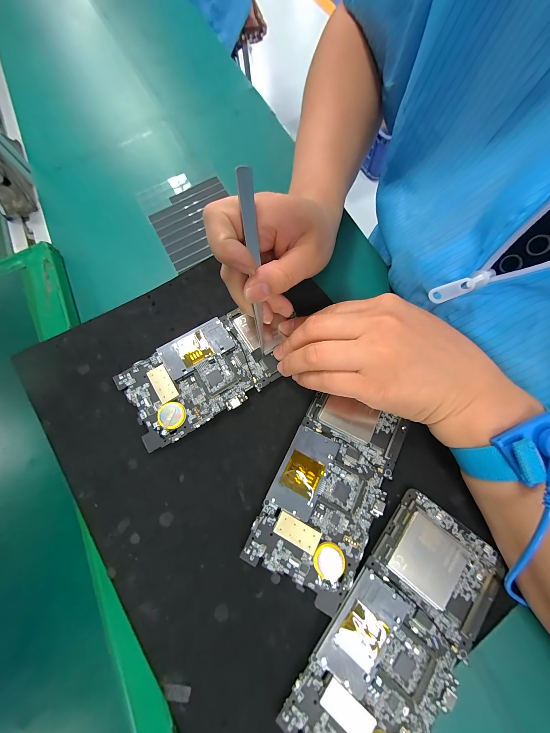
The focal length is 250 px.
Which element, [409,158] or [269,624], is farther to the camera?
[409,158]

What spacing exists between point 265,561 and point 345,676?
0.242 feet

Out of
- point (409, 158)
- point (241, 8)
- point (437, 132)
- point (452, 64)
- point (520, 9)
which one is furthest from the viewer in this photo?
point (241, 8)

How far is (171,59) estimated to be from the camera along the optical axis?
354mm

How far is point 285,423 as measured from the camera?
204mm

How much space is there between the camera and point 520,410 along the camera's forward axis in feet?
0.467

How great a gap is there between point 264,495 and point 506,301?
0.198 m

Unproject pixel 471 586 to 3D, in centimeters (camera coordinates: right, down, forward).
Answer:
(12.7, 14.2, 16.5)

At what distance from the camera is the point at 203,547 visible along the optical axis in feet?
0.577

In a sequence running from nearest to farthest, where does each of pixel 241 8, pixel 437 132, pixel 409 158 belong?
pixel 437 132, pixel 409 158, pixel 241 8

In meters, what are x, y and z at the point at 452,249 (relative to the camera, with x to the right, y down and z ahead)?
(0.119, -0.078, 0.171)

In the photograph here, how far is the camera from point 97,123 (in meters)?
0.358

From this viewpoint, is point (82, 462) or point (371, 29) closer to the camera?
point (82, 462)

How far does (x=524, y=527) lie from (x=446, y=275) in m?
0.152

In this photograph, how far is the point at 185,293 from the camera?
24.1 centimetres

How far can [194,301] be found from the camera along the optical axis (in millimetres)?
239

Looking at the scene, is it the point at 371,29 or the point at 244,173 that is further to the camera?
the point at 371,29

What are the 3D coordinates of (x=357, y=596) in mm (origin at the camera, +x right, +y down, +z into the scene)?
(52, 146, 161)

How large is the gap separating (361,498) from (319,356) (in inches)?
4.19

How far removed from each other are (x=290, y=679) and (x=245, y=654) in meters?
0.030

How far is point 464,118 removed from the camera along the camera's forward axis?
0.560 ft

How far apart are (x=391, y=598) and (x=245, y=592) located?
0.093 meters

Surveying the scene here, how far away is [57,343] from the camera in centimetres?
21.4
